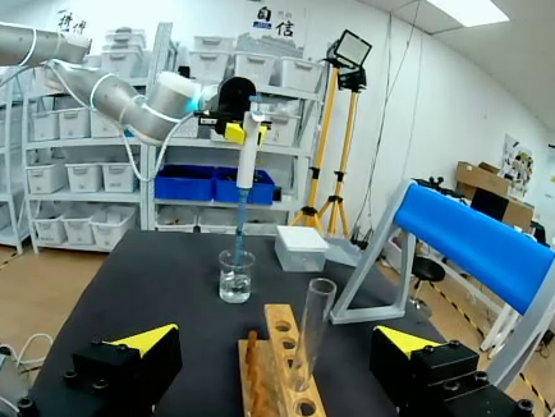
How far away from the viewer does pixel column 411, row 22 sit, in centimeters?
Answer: 216.8 centimeters
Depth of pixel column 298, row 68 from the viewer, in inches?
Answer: 67.3 inches
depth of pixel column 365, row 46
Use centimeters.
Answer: 155.3 centimeters
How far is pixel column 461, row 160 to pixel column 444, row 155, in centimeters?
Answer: 34.0 centimeters
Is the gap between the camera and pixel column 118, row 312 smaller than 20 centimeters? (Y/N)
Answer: N
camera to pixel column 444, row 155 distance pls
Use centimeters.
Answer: 275.8 centimeters
